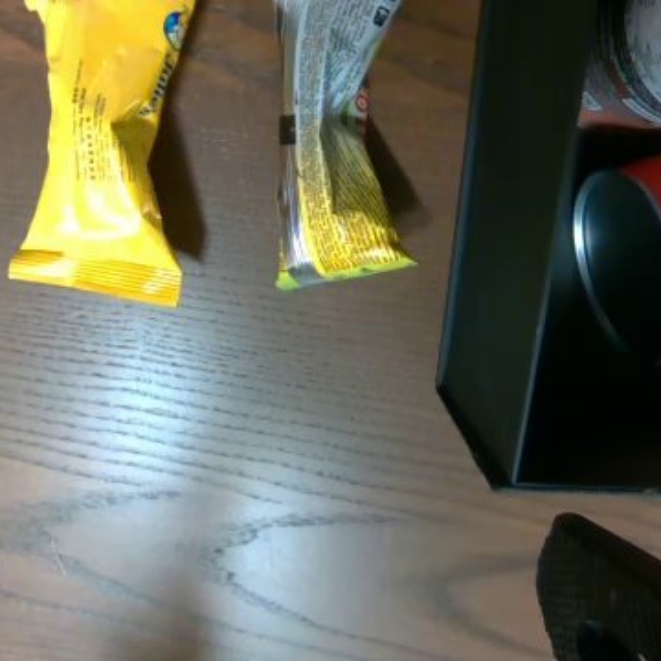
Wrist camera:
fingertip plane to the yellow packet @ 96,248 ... 13.6 cm
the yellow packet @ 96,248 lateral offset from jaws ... 6.0 cm left
